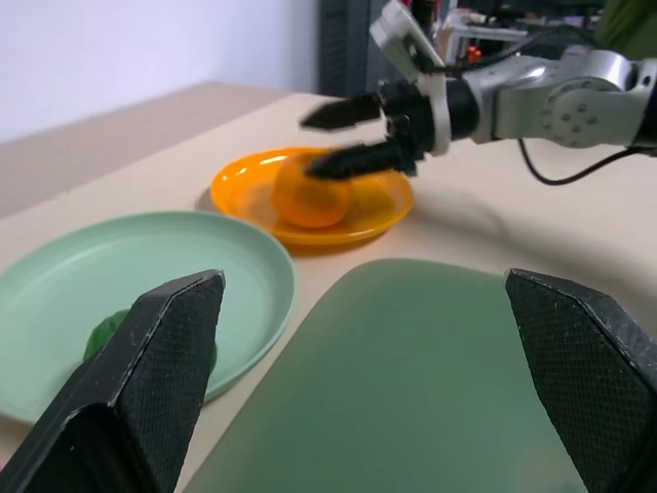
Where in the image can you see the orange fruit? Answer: <310, 194>
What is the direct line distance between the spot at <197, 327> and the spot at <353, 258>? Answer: 0.259 metres.
